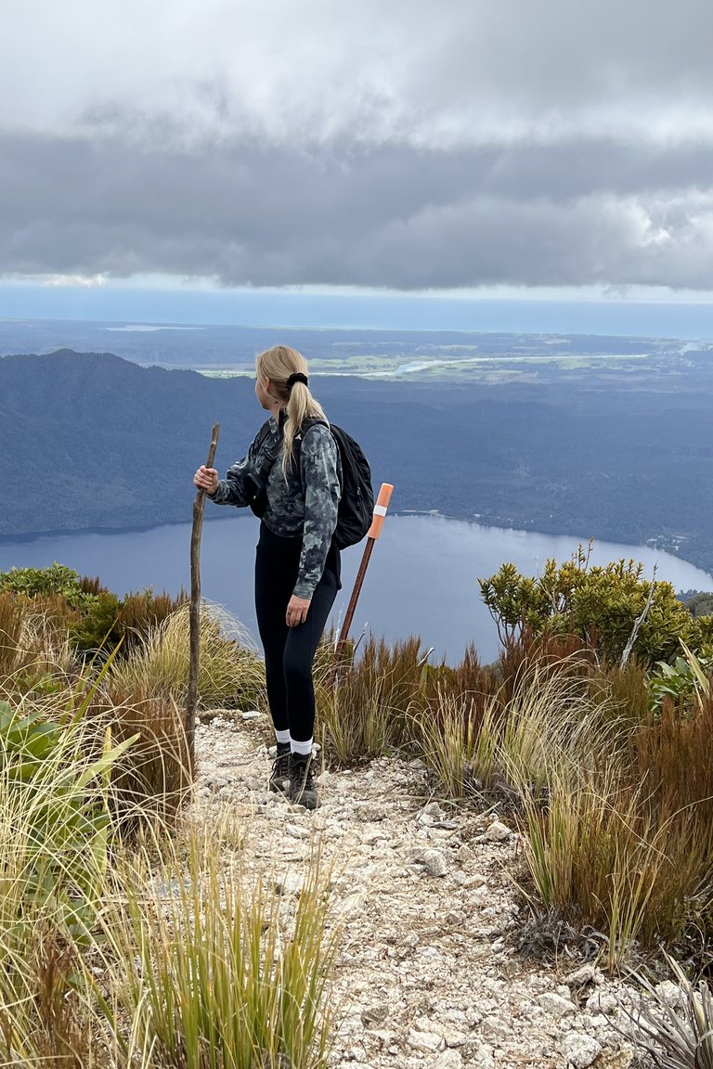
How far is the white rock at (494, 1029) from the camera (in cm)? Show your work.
Edges: (480, 1023), (512, 1033)
Real span ≈ 7.7 cm
Span in the image = √((512 - 480)² + (1033 - 1023)²) = 34 px
Focal length ≈ 900 px
Distance = focal length · real span / span in the image = 900 · 7.7 / 34 = 203.8 cm
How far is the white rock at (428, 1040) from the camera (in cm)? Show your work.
Edges: (407, 1038), (444, 1044)
Real span ≈ 8.7 cm
Span in the image = √((444 - 407)² + (1044 - 1038)²) = 37 px
Distance = focal length · real span / span in the image = 900 · 8.7 / 37 = 211.6 cm
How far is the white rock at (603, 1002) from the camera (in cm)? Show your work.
Edges: (585, 1003), (618, 1004)
Real span ≈ 8.0 cm
Span in the image = √((618 - 585)² + (1004 - 1003)²) = 33 px
Distance = focal length · real span / span in the image = 900 · 8.0 / 33 = 218.2 cm
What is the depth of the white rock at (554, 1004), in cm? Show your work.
Edges: (538, 995), (572, 1014)
Real span ≈ 9.5 cm
Span in the image = √((572 - 538)² + (1014 - 995)²) = 39 px
Distance = focal length · real span / span in the image = 900 · 9.5 / 39 = 219.2 cm
